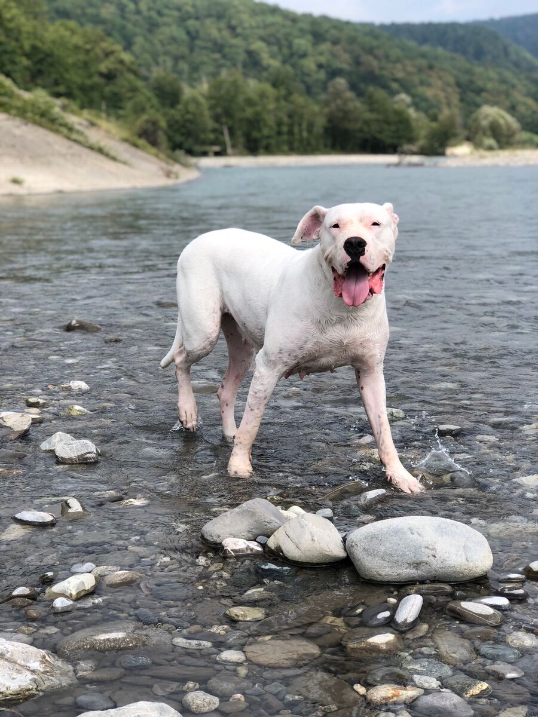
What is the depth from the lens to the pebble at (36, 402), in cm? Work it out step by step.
Edge pixels: (25, 401), (46, 404)
Physical span parallel to the image plane ≈ 18.1 cm
Apparent span = √((46 − 25)² + (404 − 401)²) = 21 px
Focal length ≈ 800 px
Distance from the camera = focal length × physical span ÷ apparent span = 800 × 18.1 ÷ 21 = 689.5 cm
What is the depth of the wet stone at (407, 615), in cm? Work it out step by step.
Edge pixels: (416, 594), (400, 631)
Physical span parallel to the image plane ≈ 17.5 cm
Apparent span = √((416 − 400)² + (631 − 594)²) = 40 px
Distance from the camera = focal length × physical span ÷ apparent span = 800 × 17.5 ÷ 40 = 350.0 cm
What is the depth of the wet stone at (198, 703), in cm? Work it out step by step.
Edge pixels: (181, 702), (219, 702)
Physical span parallel to the image plane ≈ 13.8 cm
Apparent span = 219 − 181 = 38 px
Distance from the camera = focal length × physical span ÷ apparent span = 800 × 13.8 ÷ 38 = 290.5 cm
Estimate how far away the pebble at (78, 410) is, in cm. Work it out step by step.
Edge pixels: (64, 411), (88, 410)
Physical span parallel to the image plane ≈ 19.6 cm
Apparent span = √((88 − 64)² + (411 − 410)²) = 24 px
Distance from the camera = focal length × physical span ÷ apparent span = 800 × 19.6 ÷ 24 = 653.3 cm
